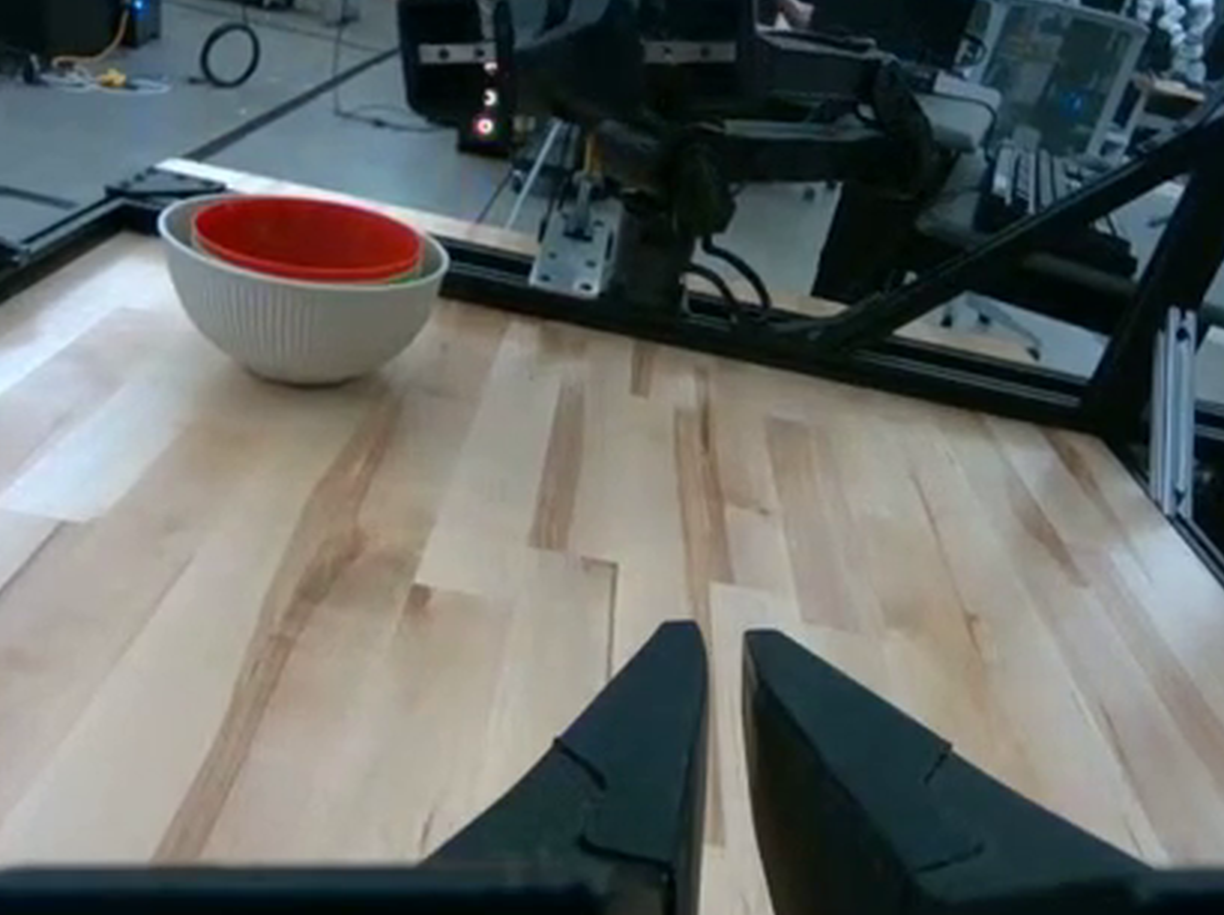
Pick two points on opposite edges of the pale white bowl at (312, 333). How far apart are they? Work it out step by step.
True size ≈ 12.5 cm
Edge pixels: (174, 278), (425, 319)
Apparent size = √((425 - 174)² + (319 - 278)²) = 254 px
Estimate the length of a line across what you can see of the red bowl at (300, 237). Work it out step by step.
True size ≈ 12.0 cm
Edge pixels: (194, 228), (421, 251)
Apparent size = √((421 - 194)² + (251 - 228)²) = 228 px
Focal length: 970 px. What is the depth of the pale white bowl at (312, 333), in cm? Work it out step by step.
Depth = focal length × true size / apparent size = 970 × 12.5 / 254 = 47.7 cm
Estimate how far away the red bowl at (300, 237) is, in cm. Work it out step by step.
Depth = focal length × true size / apparent size = 970 × 12.0 / 228 = 51.1 cm
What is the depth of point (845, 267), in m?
1.031
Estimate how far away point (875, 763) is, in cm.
7.2
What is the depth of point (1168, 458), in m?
0.659
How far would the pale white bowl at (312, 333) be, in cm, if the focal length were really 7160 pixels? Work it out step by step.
Depth = focal length × true size / apparent size = 7160 × 12.5 / 254 = 352.4 cm
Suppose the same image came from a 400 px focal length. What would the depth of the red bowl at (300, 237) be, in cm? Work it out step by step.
Depth = focal length × true size / apparent size = 400 × 12.0 / 228 = 21.1 cm
